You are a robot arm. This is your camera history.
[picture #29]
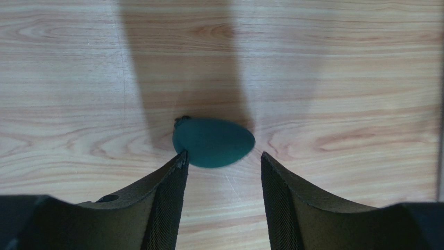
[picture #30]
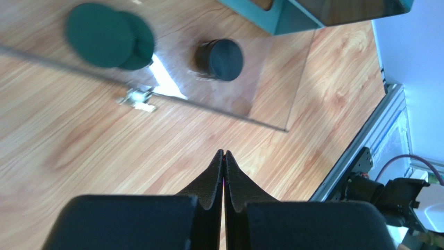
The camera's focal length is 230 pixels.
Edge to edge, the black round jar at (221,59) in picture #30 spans 0.06 metres.
